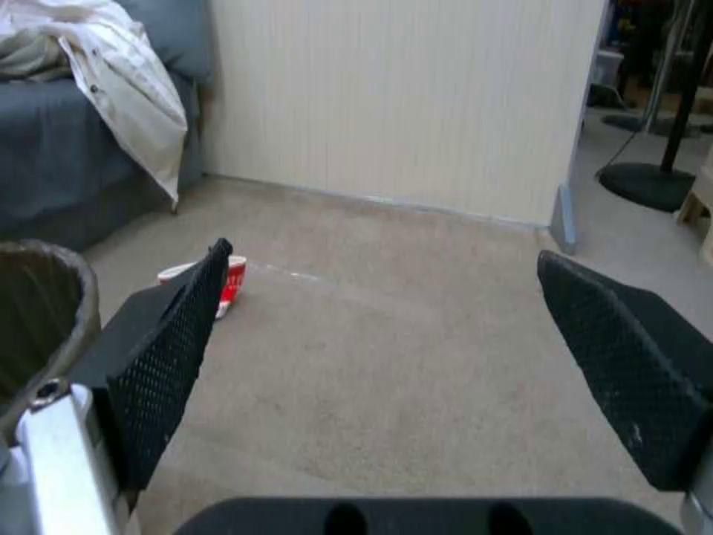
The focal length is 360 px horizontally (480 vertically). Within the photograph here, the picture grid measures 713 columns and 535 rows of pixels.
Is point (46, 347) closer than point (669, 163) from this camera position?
Yes

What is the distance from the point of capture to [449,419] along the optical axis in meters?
0.548

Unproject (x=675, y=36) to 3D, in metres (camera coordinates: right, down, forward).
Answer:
(1.852, -1.007, 2.091)

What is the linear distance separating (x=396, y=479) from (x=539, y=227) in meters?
0.846

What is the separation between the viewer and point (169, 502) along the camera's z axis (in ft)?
1.443

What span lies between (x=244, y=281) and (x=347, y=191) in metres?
0.491

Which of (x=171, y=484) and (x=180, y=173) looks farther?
(x=180, y=173)

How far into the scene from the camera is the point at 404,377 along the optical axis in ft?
2.000

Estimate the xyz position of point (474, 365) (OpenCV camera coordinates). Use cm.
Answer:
(20.7, 13.0, 63.8)

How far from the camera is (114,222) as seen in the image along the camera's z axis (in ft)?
3.059

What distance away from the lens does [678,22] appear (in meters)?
2.061

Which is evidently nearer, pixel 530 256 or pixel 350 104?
pixel 530 256

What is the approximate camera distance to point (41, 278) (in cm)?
34.8

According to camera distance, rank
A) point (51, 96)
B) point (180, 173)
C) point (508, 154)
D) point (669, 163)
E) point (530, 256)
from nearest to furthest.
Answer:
point (51, 96) → point (530, 256) → point (508, 154) → point (180, 173) → point (669, 163)

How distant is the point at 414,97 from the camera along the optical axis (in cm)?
105.3

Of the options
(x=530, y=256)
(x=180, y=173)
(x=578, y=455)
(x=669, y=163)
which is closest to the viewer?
(x=578, y=455)

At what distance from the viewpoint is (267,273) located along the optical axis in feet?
2.742

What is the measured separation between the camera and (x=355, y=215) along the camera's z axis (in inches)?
43.06

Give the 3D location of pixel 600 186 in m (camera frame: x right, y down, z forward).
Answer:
(0.954, -0.237, 1.410)

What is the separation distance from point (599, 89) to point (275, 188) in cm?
291.9

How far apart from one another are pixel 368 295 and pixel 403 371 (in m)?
0.197

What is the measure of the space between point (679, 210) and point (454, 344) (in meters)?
1.040

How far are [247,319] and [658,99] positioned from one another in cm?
272.4
